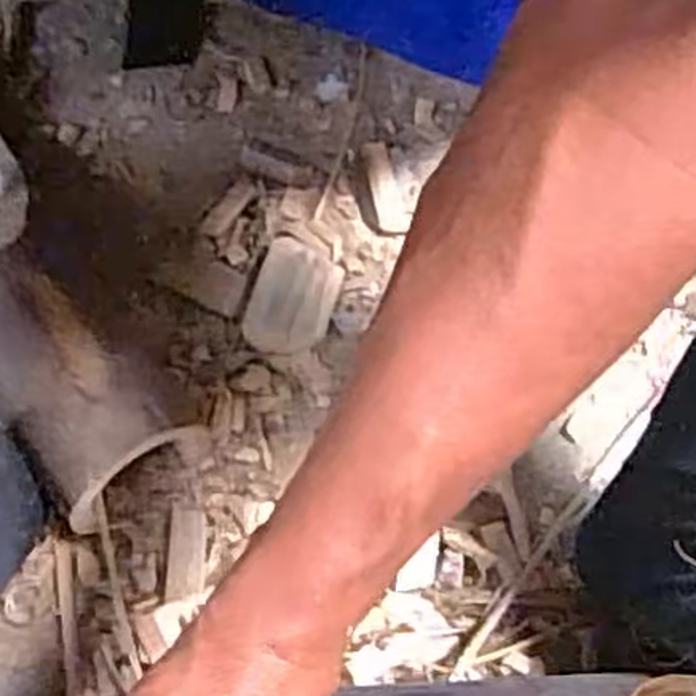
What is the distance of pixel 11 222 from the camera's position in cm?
49.9

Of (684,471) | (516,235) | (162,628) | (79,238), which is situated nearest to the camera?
(516,235)

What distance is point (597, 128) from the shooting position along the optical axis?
0.902 ft

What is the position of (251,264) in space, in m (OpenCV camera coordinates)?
(-0.051, -0.043, 0.557)

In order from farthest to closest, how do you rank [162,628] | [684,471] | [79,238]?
[79,238], [162,628], [684,471]

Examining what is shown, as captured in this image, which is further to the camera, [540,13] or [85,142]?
[85,142]

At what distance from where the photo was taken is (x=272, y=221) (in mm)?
567

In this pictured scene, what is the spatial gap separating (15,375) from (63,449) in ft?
0.137

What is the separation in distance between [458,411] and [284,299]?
0.892 feet

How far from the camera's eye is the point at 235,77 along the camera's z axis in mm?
610

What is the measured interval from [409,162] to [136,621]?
296 mm

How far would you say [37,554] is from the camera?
0.477m

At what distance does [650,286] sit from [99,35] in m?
0.441

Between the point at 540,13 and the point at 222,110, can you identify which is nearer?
the point at 540,13

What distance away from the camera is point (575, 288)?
0.912 feet

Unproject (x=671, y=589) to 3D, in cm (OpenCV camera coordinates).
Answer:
(12.9, 9.6, 39.9)

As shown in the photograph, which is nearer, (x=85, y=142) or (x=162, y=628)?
(x=162, y=628)

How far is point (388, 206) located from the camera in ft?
1.899

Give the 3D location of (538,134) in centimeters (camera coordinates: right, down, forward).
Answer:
(5.1, -5.6, 28.4)

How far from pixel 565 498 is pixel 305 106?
270 mm

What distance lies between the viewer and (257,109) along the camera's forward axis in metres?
0.604

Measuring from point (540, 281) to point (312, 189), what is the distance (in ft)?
1.040

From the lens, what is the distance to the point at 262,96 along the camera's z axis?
608mm
